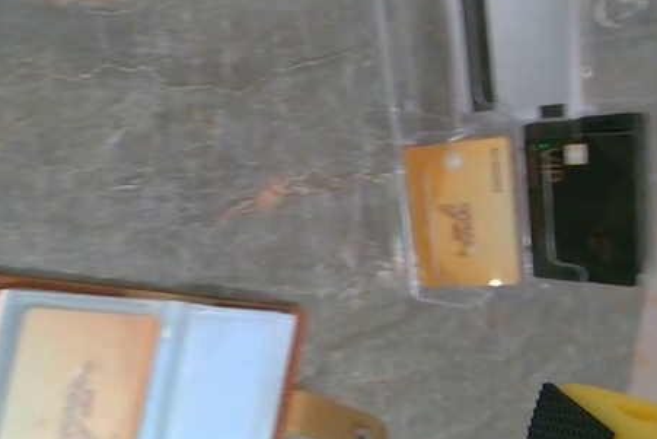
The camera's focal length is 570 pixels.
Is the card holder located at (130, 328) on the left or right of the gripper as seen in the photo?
Left
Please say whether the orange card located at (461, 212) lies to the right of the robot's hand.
Yes
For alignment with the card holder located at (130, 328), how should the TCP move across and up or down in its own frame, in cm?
4.7 cm left, then 6.8 cm down
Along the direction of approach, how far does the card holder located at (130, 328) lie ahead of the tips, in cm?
About 10.5 cm
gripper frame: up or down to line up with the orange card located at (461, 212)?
Down
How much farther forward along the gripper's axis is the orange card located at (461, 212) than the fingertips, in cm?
About 21.5 cm
